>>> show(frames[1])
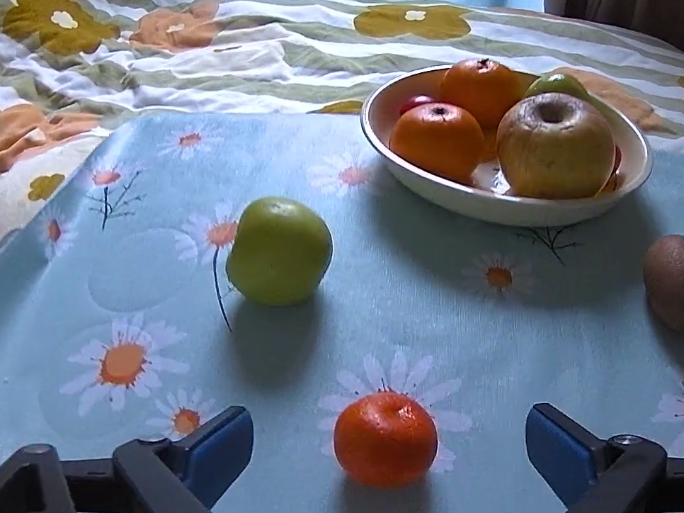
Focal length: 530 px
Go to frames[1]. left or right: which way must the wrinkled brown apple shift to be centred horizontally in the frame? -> left
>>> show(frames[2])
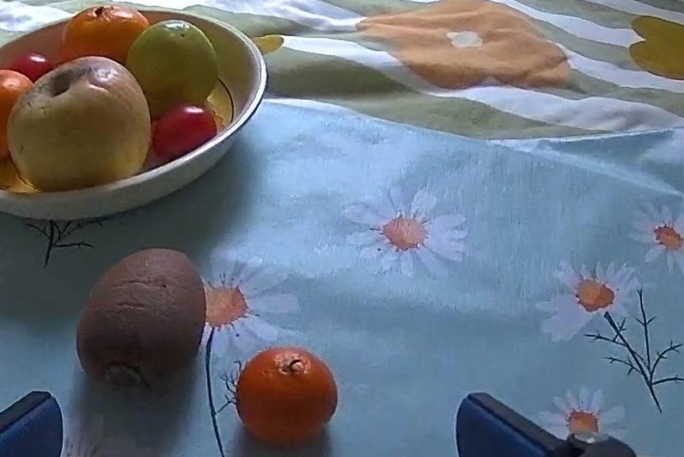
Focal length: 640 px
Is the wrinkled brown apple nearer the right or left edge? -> left
